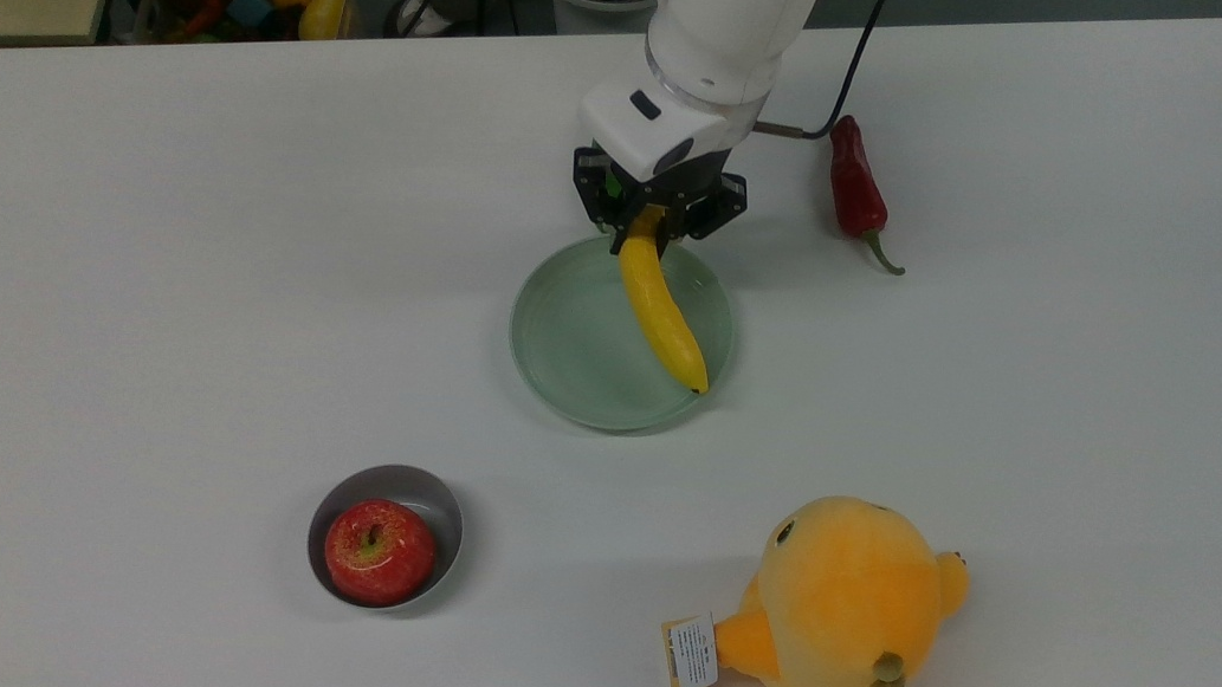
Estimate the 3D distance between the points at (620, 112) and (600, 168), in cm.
12.1
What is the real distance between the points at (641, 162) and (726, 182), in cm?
15.4
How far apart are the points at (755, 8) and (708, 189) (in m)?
0.208
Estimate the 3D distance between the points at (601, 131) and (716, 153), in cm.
9.4
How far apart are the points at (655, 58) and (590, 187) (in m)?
0.148
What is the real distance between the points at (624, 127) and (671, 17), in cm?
7.1
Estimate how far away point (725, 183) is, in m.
0.797
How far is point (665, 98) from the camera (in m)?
0.663
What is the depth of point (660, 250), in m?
0.862
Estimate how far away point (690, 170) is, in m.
0.733
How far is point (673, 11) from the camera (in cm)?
62.5
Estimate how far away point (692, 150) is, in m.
0.688
